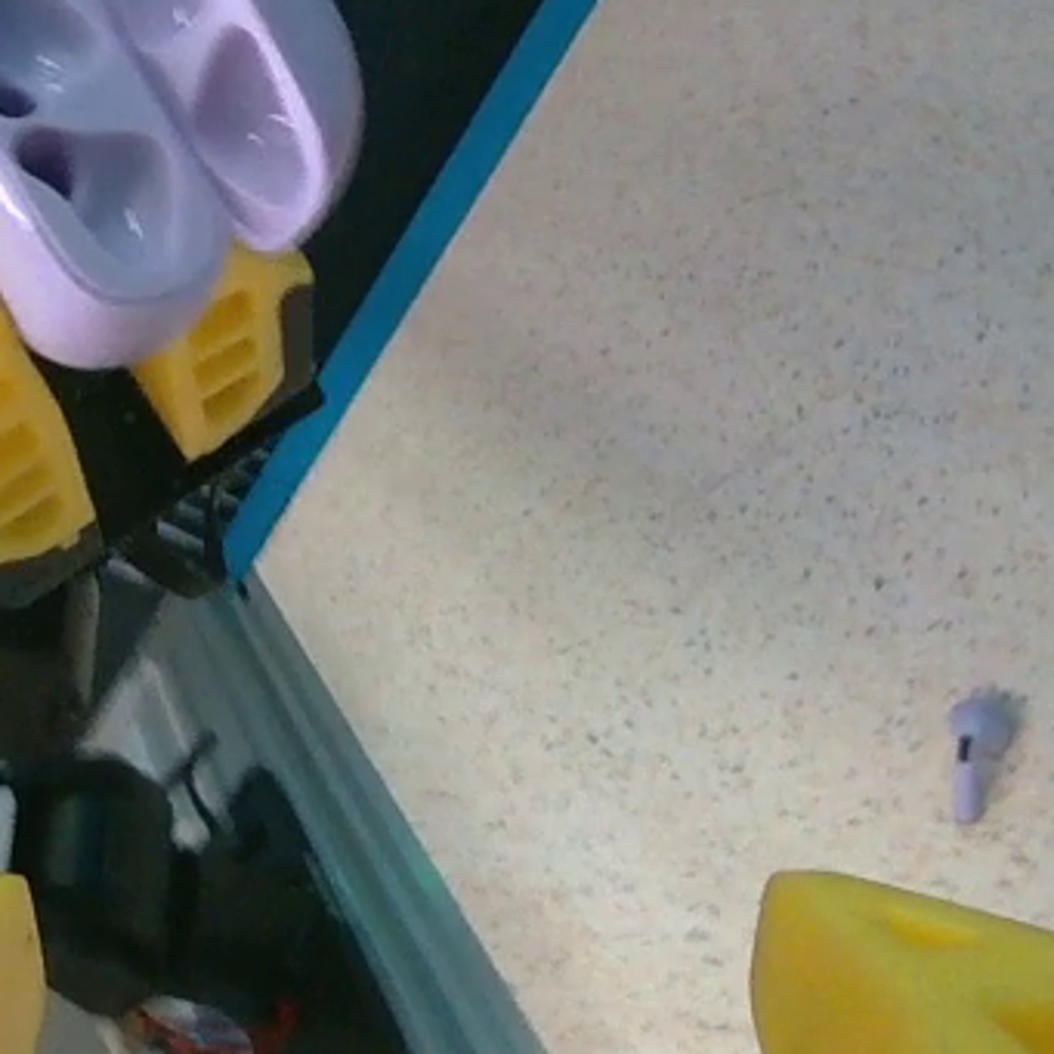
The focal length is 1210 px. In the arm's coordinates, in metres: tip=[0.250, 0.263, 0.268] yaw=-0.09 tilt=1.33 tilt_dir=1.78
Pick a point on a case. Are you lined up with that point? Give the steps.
Case: pixel (106, 88)
Where the gripper would land if lowered straight down: right of the picture
Gap right in the picture: about 0.000 m
Gap up in the picture: about 0.082 m
Picture right, in the arm's axes = (cos(yaw), sin(yaw)) = (cos(-0.09), sin(-0.09)) = (0.996, -0.090)
Picture up, in the arm's axes = (-sin(yaw), cos(yaw)) = (0.090, 0.996)
Move = gap right * picture right + gap up * picture up = 0.000 * (0.996, -0.090) + 0.082 * (0.090, 0.996) = (0.007, 0.082) m
Goal = tip + move = (0.250, 0.263) + (0.007, 0.082) = (0.257, 0.345) m
Length of the move = sqrt(0.007^2 + 0.082^2) = 0.082 m
Lined up (within 0.02 m)? 0.082 >= 0.02, so no
